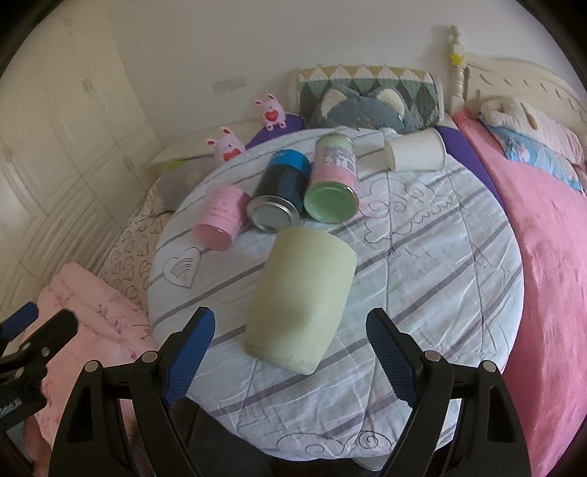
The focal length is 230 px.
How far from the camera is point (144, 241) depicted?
1.055m

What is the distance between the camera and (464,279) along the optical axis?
187 mm

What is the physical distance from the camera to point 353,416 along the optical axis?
14.2cm

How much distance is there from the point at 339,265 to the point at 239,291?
121 millimetres

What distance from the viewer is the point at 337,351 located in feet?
0.596

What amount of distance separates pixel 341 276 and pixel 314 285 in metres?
0.024

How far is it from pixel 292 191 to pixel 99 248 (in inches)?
73.13

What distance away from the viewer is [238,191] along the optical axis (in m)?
0.276

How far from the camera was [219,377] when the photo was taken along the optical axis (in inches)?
7.28

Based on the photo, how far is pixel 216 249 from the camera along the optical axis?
282mm

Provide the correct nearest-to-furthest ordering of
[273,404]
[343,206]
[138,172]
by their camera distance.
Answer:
[273,404]
[343,206]
[138,172]

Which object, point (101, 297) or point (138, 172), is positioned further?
point (138, 172)

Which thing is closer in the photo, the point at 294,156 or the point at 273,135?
the point at 294,156

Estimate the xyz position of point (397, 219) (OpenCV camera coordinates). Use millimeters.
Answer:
(136, -40, 258)

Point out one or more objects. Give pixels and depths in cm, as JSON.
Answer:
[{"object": "pale green cup", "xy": [299, 299], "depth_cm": 15.5}, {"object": "striped cloth", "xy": [422, 279], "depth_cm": 20.2}, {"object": "white paper cup", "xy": [416, 150], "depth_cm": 27.5}, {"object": "pink-green can", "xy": [334, 184], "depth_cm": 23.6}, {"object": "pink can", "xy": [220, 217], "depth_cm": 25.5}, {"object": "blue-topped dark can", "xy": [281, 196], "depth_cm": 24.2}]

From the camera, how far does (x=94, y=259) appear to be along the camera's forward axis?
1.290 meters

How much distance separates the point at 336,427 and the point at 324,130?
52.8 centimetres

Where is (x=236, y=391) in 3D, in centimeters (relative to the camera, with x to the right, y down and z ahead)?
(-4.8, 12.7, 17.5)
